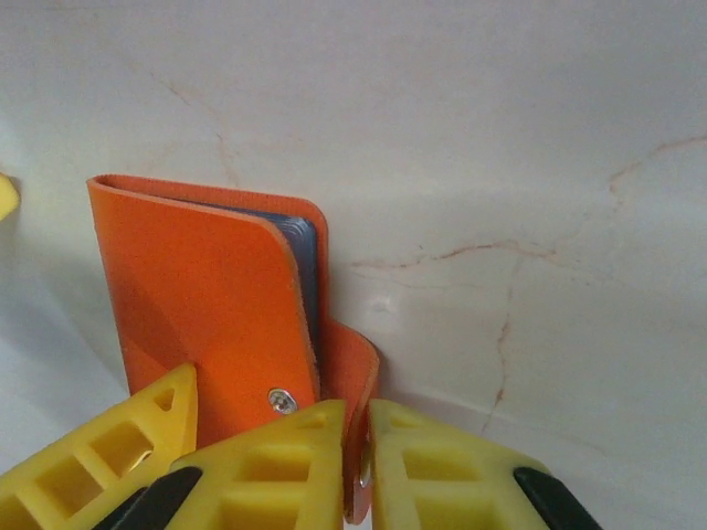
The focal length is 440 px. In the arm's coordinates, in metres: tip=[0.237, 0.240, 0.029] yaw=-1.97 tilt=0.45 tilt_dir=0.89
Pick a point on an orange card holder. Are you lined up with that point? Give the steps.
Orange card holder: at (202, 276)
Where the gripper would land: (357, 420)
Gap right in the picture ≈ -0.041 m
Gap up in the picture ≈ 0.026 m
Picture right, in the arm's axes = (cos(yaw), sin(yaw)) = (cos(-1.97), sin(-1.97)) = (-0.389, -0.921)
Picture up, in the arm's axes = (-sin(yaw), cos(yaw)) = (0.921, -0.389)
Move = gap right × picture right + gap up × picture up = -0.041 × (-0.389, -0.921) + 0.026 × (0.921, -0.389) = (0.040, 0.028) m
Goal = tip + move = (0.237, 0.240) + (0.040, 0.028) = (0.277, 0.268) m
Length of the move = √(0.040² + 0.028²) = 0.049 m
Lined up (within 0.02 m)? 0.049 ≥ 0.02, so no
